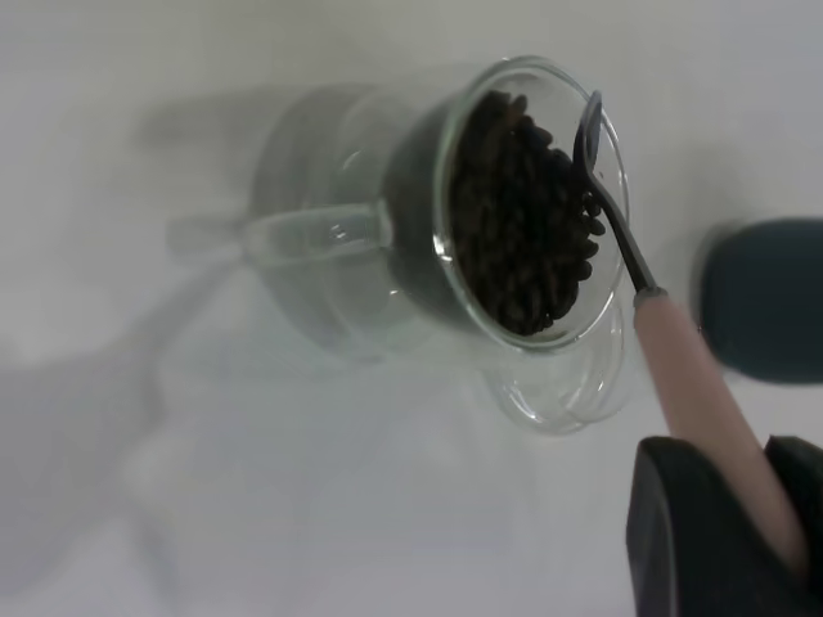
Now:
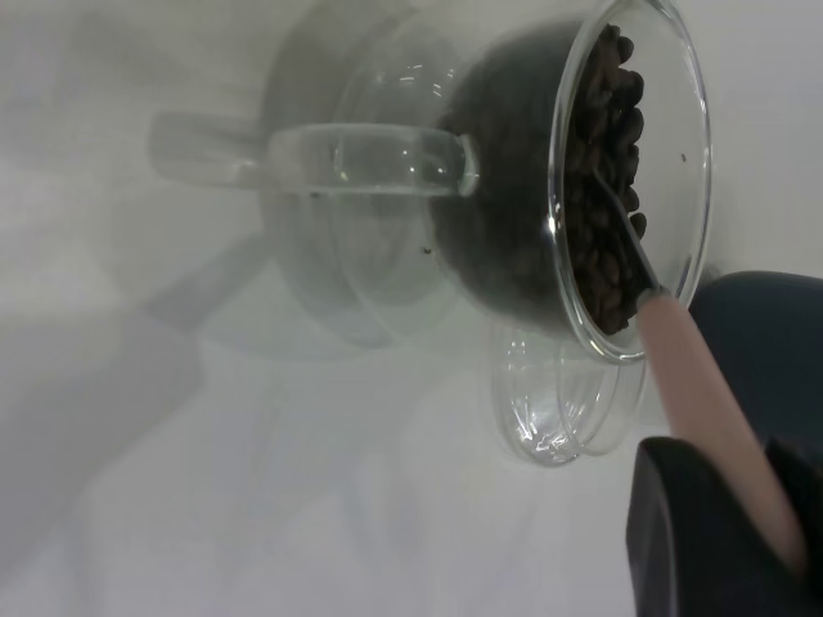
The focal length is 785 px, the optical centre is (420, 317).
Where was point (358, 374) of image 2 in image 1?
[352, 388]
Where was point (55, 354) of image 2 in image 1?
[87, 416]
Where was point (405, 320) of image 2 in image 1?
[390, 335]
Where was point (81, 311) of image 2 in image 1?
[101, 382]
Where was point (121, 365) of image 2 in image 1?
[140, 416]
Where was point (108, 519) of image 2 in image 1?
[152, 532]
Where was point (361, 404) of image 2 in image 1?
[360, 411]
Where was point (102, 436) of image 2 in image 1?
[135, 470]
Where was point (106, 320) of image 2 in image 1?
[122, 385]
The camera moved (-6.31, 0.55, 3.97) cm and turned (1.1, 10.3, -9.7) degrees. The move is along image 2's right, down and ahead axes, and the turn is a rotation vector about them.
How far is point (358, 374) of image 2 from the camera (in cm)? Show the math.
In image 1: (352, 388)
Lens distortion: small
Without the rotation = (352, 388) rotated by (-1.1, -10.3, 9.7) degrees = (193, 381)
Disparity in x = 193 - 358 = -165 px
Pixels from centre = 193 - 420 = -227 px
Depth = (focal length * move right - pixels from centre * move ahead) / disparity = (785 * (-6.31) - (-227) * 3.97) / (-165) = (-4953.35 - (-901.19)) / (-165) = -4052.16 / (-165) = 24.6 cm
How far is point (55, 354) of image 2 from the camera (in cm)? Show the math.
In image 1: (87, 416)
Lens distortion: small
Without the rotation = (87, 416) rotated by (-1.1, -10.3, 9.7) degrees = (-111, 366)
Disparity in x = -111 - 55 = -166 px
Pixels from centre = -111 - 420 = -531 px
Depth = (focal length * move right - pixels from centre * move ahead) / disparity = (785 * (-6.31) - (-531) * 3.97) / (-166) = (-4953.35 - (-2108.07)) / (-166) = -2845.28 / (-166) = 17.1 cm
